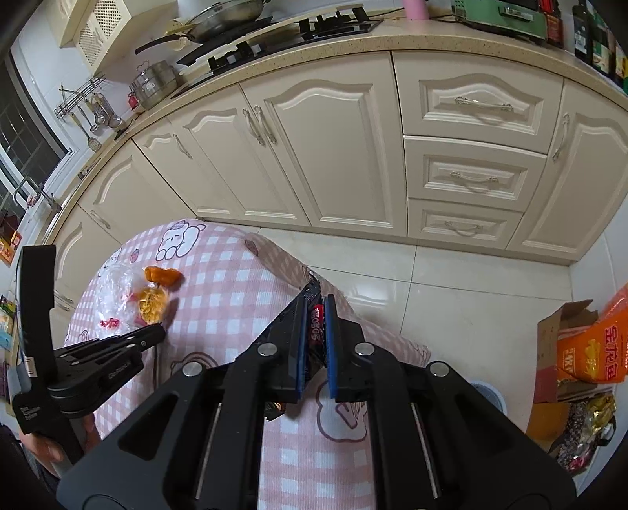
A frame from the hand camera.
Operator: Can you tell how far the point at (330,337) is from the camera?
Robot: The camera is 8.7 centimetres from the point at (330,337).
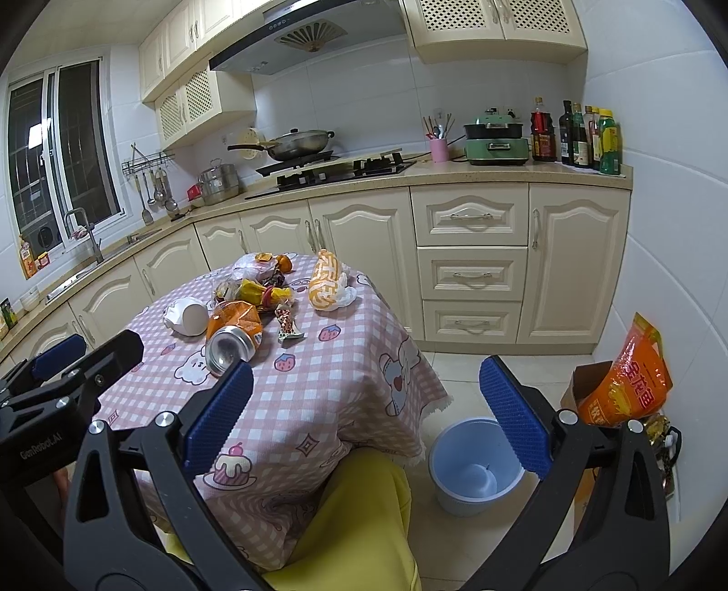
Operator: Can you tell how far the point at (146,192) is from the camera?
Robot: The camera is 146.2 centimetres from the point at (146,192).
